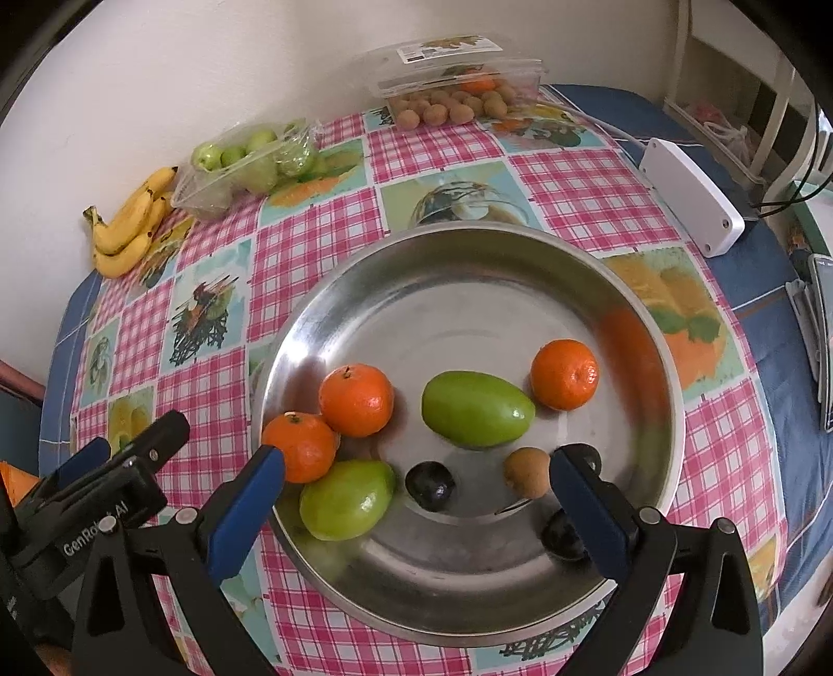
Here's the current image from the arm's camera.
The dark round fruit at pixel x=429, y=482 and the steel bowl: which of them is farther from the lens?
The steel bowl.
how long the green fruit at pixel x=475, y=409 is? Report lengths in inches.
2.2 inches.
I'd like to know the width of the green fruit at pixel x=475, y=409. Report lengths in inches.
1.4 inches.
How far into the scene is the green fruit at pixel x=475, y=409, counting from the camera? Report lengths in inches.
5.7 inches.
